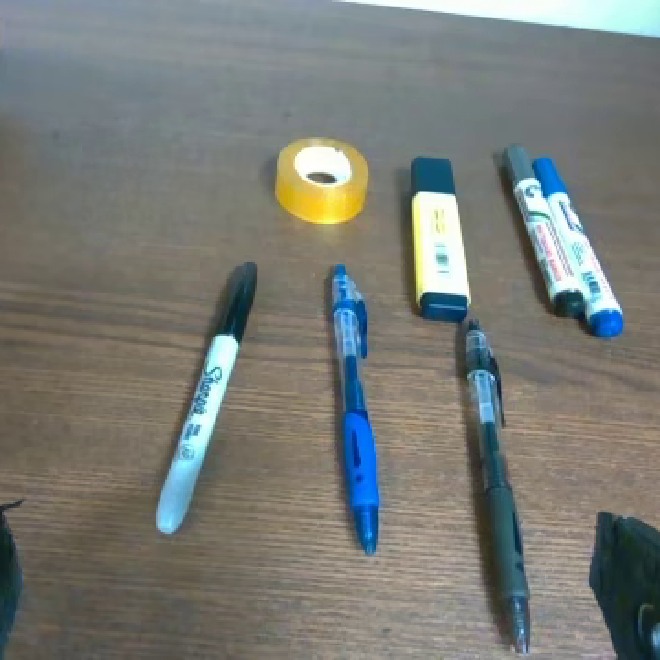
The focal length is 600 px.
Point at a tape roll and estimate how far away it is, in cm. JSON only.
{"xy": [323, 173], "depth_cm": 35.3}
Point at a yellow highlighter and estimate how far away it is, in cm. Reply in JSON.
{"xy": [440, 266], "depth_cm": 30.0}
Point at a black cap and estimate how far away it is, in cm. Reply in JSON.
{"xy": [241, 285], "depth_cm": 28.6}
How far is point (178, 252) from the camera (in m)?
0.31
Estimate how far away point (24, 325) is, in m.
0.27
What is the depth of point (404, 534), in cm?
22.3
